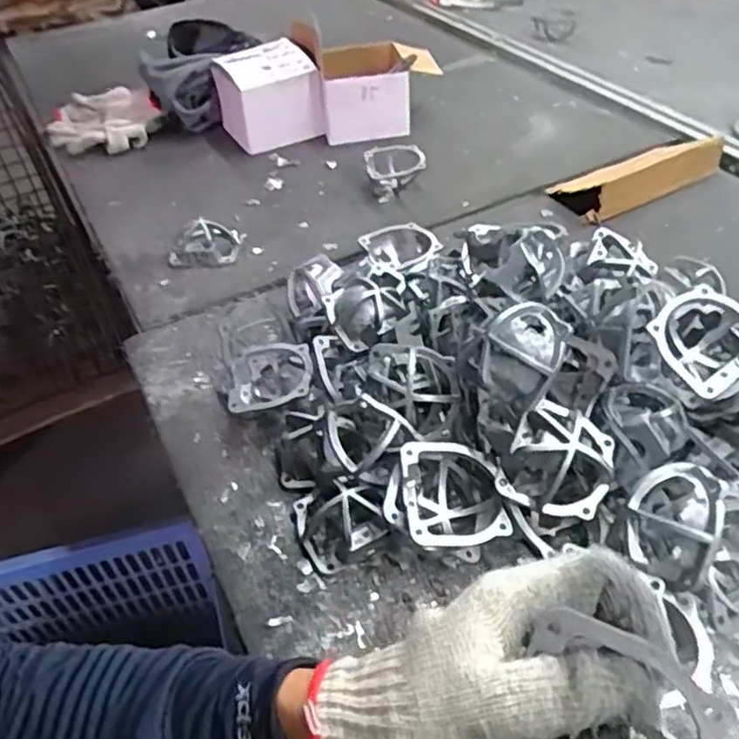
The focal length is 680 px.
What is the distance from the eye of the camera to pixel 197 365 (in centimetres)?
72.2

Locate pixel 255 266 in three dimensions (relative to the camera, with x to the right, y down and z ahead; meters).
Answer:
(-0.142, -0.127, 0.848)

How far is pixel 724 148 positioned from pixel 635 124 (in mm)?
159

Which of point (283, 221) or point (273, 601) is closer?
point (273, 601)

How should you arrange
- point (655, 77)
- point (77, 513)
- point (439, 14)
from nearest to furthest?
point (655, 77) → point (439, 14) → point (77, 513)

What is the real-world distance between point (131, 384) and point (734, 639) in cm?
137.1

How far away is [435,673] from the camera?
10.55 inches

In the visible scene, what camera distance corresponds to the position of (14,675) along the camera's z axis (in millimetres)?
340

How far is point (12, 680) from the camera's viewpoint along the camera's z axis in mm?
338

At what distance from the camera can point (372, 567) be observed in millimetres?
535

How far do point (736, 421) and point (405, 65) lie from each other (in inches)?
27.21

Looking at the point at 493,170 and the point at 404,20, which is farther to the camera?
the point at 404,20

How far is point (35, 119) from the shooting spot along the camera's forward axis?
1323 millimetres

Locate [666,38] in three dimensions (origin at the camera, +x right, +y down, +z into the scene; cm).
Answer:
(55.2, -61.6, 131.6)

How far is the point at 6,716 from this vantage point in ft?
1.073

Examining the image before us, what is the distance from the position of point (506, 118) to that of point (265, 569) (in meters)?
0.812

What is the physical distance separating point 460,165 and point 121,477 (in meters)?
1.123

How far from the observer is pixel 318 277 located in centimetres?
72.3

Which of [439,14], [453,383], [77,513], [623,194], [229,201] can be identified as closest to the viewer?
[453,383]

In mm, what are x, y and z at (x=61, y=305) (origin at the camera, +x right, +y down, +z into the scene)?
(-720, -148, 1577)

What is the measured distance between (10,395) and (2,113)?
0.807 m

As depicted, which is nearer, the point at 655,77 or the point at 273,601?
the point at 273,601

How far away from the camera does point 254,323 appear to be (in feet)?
2.294
